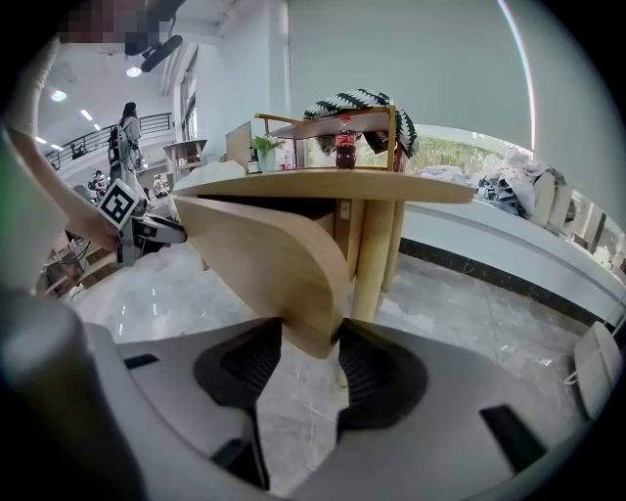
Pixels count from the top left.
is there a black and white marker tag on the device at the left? Yes, there's a square black and white tag on it.
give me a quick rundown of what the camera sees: A gripper's two jaws are at the bottom, in front of a light wood table with a hanging wooden panel. A dark bottle with a red label and a green plant are up top, and a person's arm is at the left next to a device with a square tag. Behind are a pile of clothes or fabric on a white ledge at the right and a person standing by a railing at the left.
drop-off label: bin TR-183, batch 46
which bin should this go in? It should go in bin TR-183.
Checking: how far is the table leg @ 372,259 from my camera right now, in millimeters? No need to be exact. Digits only. 171
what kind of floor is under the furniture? shiny grey tile
